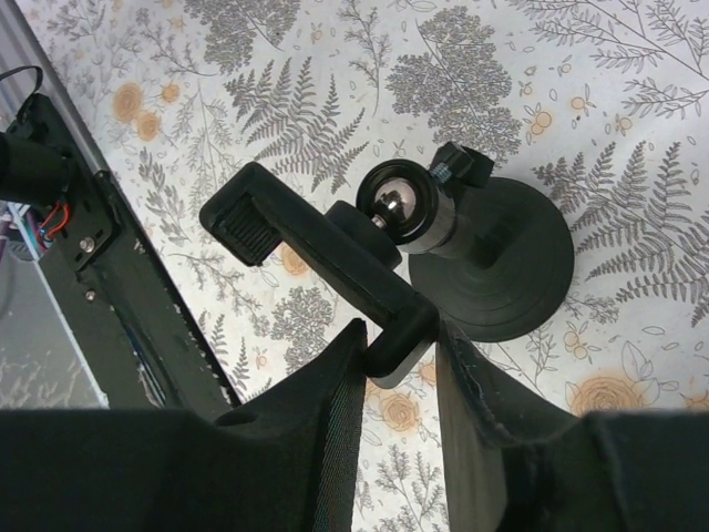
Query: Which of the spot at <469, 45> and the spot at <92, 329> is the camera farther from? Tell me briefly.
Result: The spot at <92, 329> is deeper.
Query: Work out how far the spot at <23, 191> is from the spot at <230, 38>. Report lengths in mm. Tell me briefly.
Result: Best guess: 243 millimetres.
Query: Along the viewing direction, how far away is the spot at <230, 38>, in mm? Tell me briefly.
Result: Roughly 447 millimetres from the viewpoint.
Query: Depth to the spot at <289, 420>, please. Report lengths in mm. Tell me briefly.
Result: The spot at <289, 420> sits about 74 millimetres away.
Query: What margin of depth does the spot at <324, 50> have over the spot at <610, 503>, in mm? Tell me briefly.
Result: Around 372 millimetres, I think.
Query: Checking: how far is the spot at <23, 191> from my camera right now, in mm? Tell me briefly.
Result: I'd say 481 millimetres.
